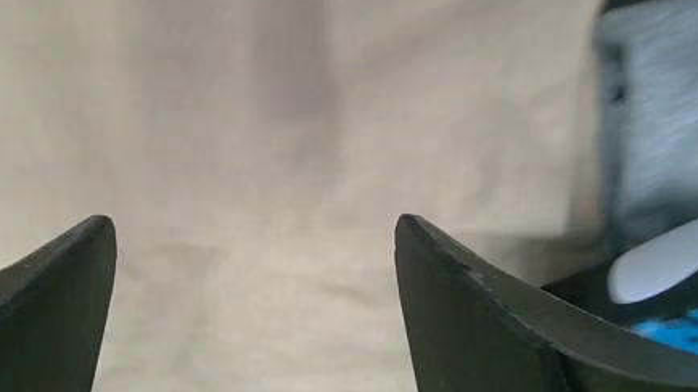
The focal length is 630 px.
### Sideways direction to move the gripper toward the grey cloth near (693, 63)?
right

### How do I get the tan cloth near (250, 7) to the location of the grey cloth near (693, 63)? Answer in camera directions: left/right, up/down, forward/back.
right 12.5 centimetres, then down 1.9 centimetres, then back 1.8 centimetres

